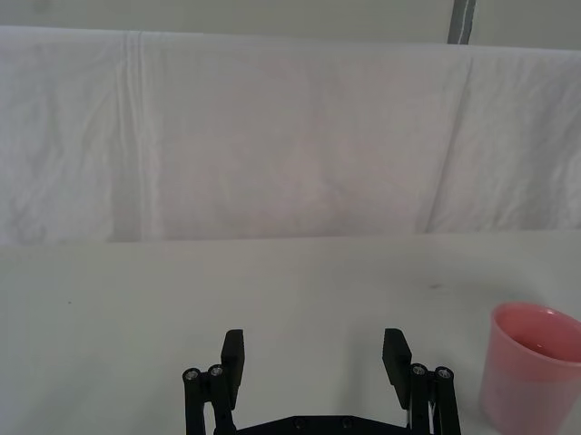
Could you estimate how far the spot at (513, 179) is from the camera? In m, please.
Maybe 0.648 meters.

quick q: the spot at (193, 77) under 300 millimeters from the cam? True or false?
false

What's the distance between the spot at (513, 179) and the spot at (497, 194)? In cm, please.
They're about 3.7 centimeters apart.

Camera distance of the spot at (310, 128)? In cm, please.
Somewhere near 56.2 centimeters.

